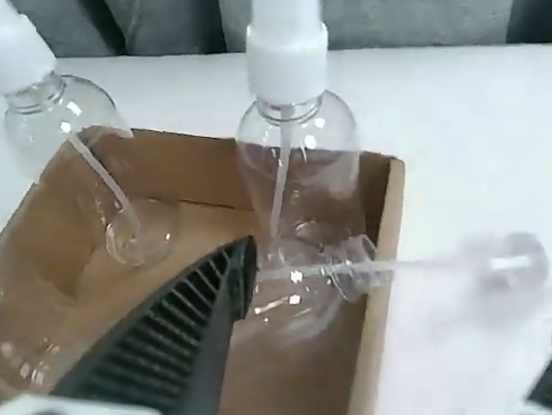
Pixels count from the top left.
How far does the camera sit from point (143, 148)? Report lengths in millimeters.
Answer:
About 250 millimeters.
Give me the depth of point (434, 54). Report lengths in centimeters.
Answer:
About 33.7 centimeters.
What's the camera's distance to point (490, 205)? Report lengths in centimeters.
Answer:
About 25.6 centimeters.
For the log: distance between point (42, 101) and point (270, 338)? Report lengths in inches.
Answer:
About 5.4 inches.
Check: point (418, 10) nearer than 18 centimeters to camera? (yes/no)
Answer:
No.
